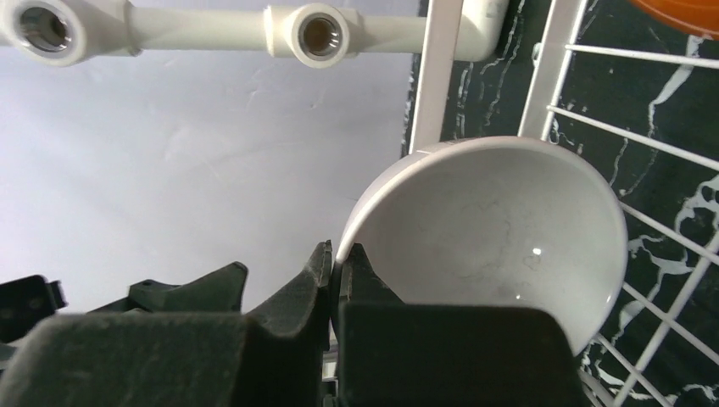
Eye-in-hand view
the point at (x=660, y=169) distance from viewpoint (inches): 7
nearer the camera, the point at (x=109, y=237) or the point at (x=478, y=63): point at (x=478, y=63)
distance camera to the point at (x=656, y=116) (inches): 7
